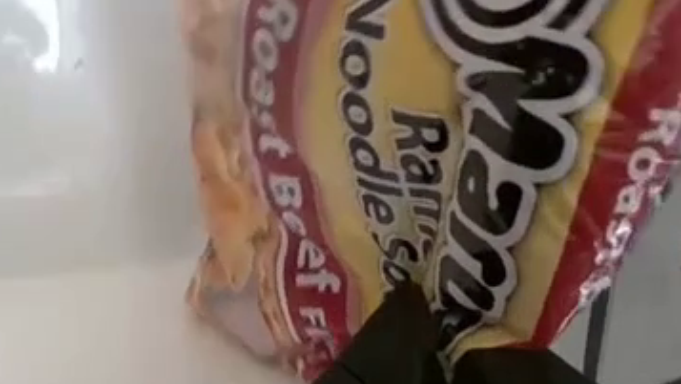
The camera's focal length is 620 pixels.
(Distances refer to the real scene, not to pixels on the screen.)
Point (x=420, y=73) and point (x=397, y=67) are 4 millimeters apart.
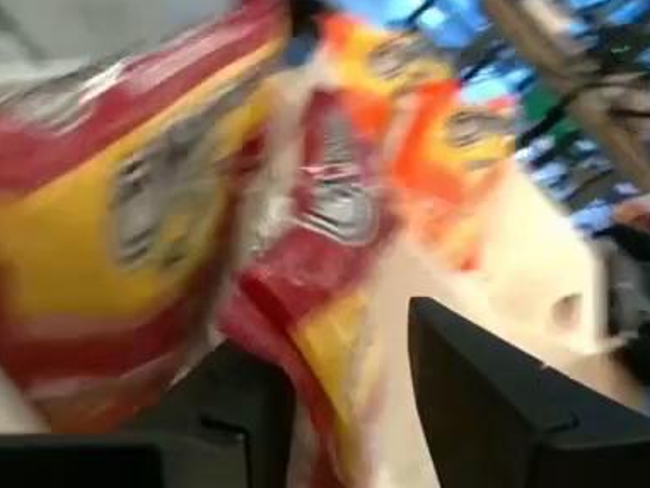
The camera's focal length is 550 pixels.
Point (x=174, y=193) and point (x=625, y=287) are 573 millimeters apart.
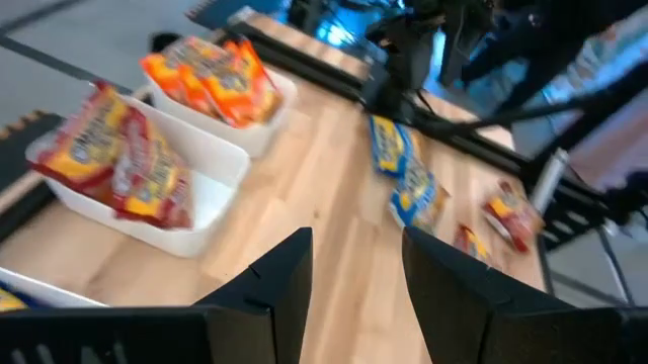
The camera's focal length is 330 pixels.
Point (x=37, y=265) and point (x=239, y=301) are 401 millimeters apart.
